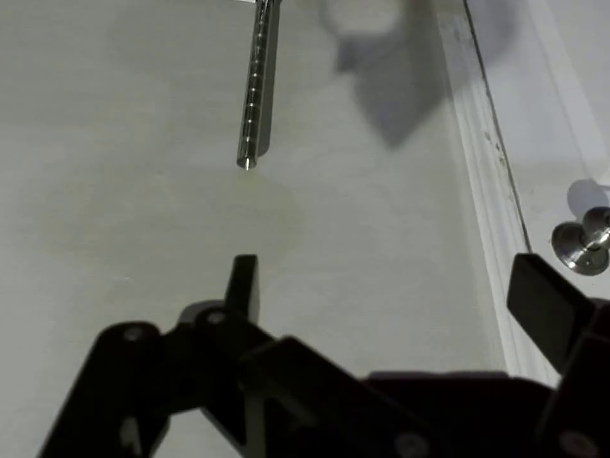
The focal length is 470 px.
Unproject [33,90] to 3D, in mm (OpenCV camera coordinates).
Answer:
(-298, -153, 510)

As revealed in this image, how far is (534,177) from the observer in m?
0.576

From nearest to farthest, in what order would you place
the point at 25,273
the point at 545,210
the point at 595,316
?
the point at 595,316 < the point at 25,273 < the point at 545,210

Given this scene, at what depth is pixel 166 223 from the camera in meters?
0.479

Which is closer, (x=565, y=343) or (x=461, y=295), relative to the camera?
(x=565, y=343)

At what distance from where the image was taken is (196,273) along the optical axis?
1.513 ft

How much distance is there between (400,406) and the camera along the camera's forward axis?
0.084 m

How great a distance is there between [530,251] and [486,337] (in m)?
0.123

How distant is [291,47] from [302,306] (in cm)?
33.3

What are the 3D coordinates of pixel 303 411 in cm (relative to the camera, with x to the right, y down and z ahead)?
(0.0, 3.2, 8.1)

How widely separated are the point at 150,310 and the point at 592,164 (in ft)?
1.794

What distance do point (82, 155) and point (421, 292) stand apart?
1.264 feet

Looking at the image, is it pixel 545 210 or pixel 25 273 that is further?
pixel 545 210

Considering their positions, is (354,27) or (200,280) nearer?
(200,280)

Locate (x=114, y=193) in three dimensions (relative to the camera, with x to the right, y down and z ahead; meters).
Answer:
(-0.198, -0.037, 0.481)

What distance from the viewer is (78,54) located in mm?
538

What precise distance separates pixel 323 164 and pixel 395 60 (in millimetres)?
189

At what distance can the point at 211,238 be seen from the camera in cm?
48.1

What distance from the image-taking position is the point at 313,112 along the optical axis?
1.850 feet

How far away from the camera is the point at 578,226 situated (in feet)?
1.837

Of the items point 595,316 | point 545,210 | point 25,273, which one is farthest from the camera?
point 545,210

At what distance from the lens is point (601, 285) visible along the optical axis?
539 mm
